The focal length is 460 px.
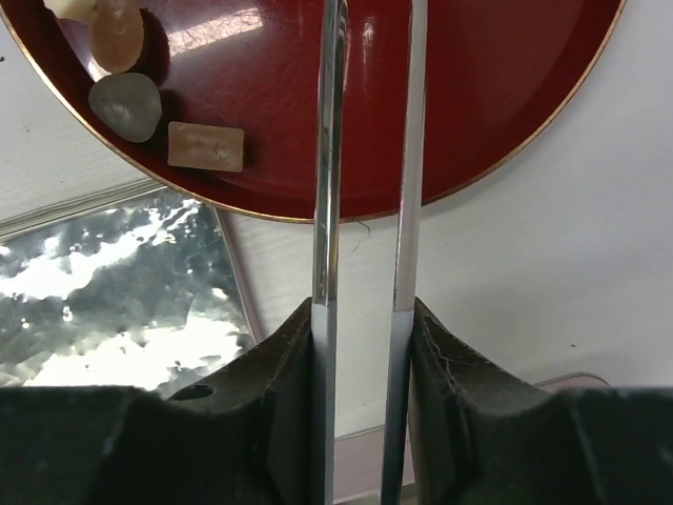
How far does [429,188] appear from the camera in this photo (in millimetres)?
231

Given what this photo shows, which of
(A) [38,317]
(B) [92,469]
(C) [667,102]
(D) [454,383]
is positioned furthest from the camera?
(A) [38,317]

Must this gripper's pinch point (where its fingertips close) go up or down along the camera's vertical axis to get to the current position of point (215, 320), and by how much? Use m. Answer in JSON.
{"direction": "down", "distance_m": 0.021}

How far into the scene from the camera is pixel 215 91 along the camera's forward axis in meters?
0.245

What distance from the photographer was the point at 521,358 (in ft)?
0.821

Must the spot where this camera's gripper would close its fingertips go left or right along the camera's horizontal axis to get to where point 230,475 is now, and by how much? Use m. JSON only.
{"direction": "left", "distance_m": 0.022}

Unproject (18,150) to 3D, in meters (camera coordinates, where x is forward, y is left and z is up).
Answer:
(0.262, 0.175, 0.056)

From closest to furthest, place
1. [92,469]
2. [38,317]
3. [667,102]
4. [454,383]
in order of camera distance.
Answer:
[92,469] → [454,383] → [667,102] → [38,317]

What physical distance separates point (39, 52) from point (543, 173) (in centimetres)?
25.9

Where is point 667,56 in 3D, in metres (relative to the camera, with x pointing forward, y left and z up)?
(0.224, -0.172, 0.102)

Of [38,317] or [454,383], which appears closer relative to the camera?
[454,383]

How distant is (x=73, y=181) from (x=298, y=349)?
220mm

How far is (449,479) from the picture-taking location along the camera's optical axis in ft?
0.214

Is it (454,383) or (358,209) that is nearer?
(454,383)

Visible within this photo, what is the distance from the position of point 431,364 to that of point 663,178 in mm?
221

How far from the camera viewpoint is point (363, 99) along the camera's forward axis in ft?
0.782

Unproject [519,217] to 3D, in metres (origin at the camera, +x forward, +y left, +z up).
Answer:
(0.241, -0.100, 0.019)

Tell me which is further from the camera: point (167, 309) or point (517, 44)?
point (167, 309)

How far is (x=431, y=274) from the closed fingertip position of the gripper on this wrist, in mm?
109

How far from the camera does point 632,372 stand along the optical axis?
9.66 inches

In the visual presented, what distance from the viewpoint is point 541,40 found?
22.6 centimetres

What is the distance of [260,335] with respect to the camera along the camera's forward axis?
0.261m

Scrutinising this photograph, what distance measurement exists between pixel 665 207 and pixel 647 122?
0.047 meters

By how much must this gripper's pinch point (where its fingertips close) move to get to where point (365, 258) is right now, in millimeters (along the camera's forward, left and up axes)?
(102, -8, 14)

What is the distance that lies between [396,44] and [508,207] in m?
0.104

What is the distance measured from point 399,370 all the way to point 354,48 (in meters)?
0.183

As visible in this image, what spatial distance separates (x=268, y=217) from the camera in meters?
0.230
